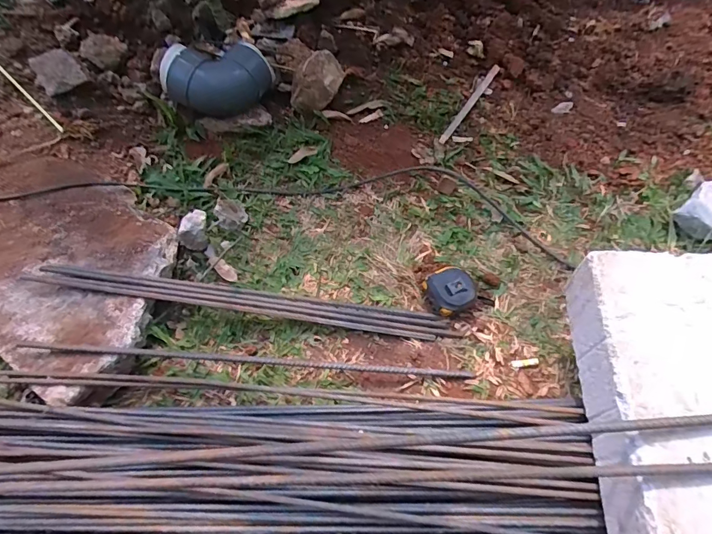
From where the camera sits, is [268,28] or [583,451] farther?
[268,28]

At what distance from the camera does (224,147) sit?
0.97 meters

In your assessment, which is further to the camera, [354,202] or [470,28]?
[470,28]

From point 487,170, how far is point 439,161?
0.10m

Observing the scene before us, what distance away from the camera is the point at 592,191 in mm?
870

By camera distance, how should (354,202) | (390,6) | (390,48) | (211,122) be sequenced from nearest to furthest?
(354,202) → (211,122) → (390,48) → (390,6)

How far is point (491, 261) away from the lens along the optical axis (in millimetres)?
786

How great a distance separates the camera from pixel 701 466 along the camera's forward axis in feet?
1.35

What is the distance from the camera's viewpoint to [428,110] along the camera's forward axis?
3.435 ft

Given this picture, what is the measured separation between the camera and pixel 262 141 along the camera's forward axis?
1013 mm

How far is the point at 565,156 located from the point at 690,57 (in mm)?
582

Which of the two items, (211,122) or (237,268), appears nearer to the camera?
(237,268)

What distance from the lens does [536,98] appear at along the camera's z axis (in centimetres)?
106.1

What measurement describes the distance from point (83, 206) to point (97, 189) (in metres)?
0.05

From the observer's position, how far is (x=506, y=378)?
0.66 m

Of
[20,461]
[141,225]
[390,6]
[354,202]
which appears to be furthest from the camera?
[390,6]

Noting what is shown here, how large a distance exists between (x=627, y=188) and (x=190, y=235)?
866 millimetres

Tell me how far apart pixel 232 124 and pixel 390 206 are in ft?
1.51

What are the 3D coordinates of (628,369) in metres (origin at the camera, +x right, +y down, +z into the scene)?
(0.287, 0.109, 0.460)

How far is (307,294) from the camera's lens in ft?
2.51

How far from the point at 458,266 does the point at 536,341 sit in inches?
7.23

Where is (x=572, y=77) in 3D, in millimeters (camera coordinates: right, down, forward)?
(545, -480, 1093)

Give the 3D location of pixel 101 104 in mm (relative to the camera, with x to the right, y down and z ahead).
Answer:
(-660, -422, 1063)
